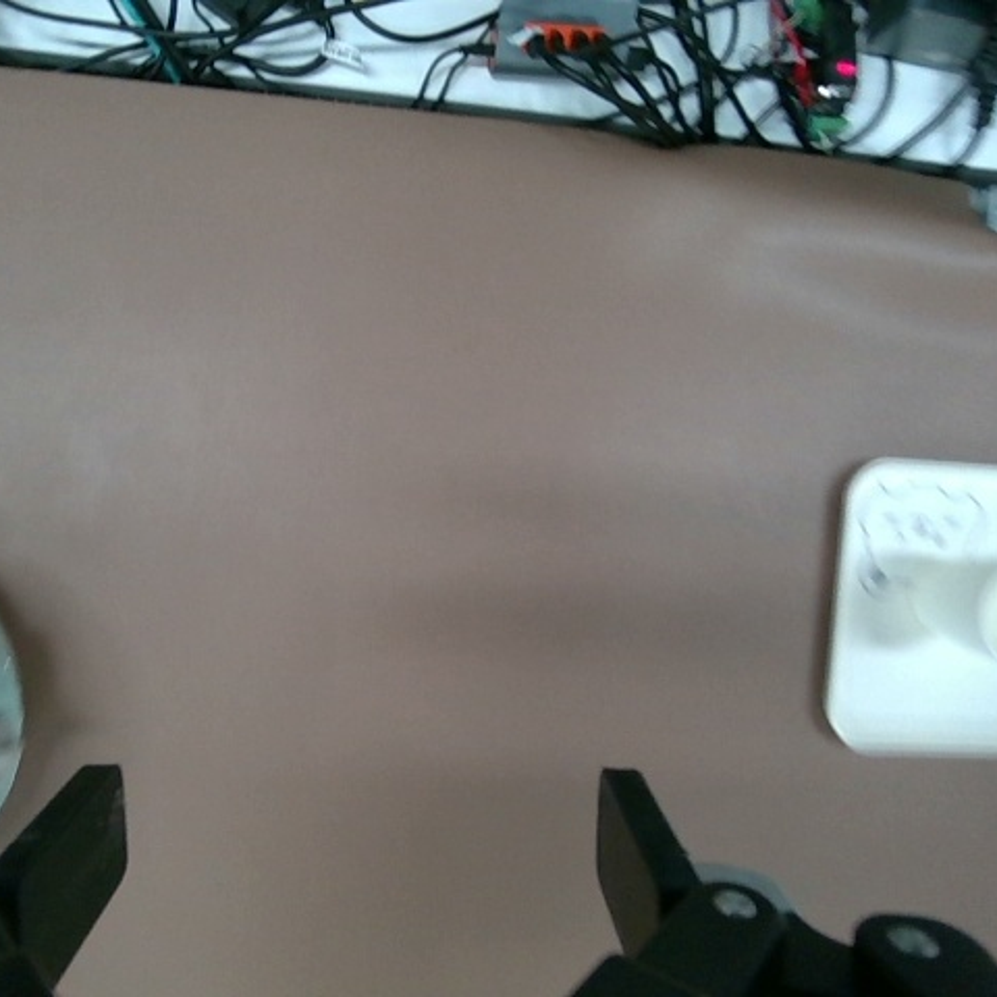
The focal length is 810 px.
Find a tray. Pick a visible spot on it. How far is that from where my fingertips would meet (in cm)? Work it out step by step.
Where the fingertips would meet: pixel (361, 811), depth: about 16.4 cm
Tray: pixel (902, 696), depth: about 62.3 cm
Forward = object depth - fingertip depth = 62.3 - 16.4 = 45.9 cm
Right of the fingertips: about 39.4 cm
Down from the fingertips: about 8.6 cm
Straight-line distance = sqrt(forward^2 + right^2 + down^2) = sqrt(45.9^2 + 39.4^2 + 8.6^2) = 61.1 cm
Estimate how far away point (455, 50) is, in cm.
57.2
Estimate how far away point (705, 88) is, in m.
0.587
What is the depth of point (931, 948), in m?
0.095
